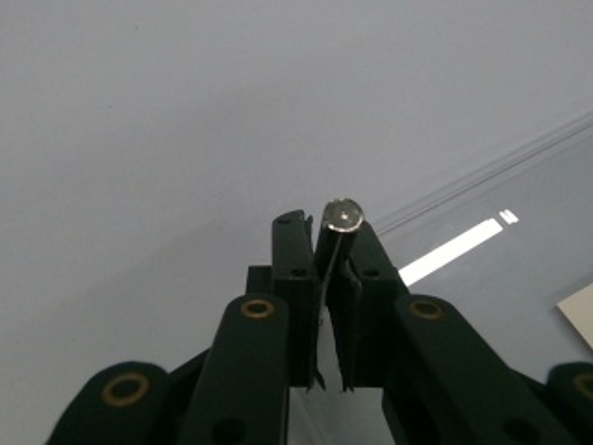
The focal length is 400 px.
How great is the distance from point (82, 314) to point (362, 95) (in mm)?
131

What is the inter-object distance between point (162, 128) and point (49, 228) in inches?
2.15

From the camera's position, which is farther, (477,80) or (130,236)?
(477,80)

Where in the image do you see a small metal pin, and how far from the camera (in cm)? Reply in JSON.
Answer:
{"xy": [345, 217], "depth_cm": 8.3}

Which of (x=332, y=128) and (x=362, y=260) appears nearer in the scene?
(x=362, y=260)

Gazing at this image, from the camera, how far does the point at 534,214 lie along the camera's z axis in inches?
5.67

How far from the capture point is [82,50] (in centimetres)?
17.1

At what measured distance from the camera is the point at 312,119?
0.159 meters

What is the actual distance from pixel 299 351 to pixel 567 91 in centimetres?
16.5

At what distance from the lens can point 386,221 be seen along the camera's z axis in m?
0.140

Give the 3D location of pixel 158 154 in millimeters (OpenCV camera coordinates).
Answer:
(-52, -25, 148)

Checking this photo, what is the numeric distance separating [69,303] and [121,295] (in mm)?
16

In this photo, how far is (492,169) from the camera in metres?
0.152

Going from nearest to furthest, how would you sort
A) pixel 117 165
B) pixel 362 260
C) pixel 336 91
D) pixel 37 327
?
pixel 362 260 → pixel 37 327 → pixel 117 165 → pixel 336 91

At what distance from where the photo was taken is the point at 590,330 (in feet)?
0.413

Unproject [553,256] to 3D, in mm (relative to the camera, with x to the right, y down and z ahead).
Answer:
(85, 11, 137)

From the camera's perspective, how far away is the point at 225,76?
0.549 ft

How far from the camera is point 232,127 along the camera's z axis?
155 mm
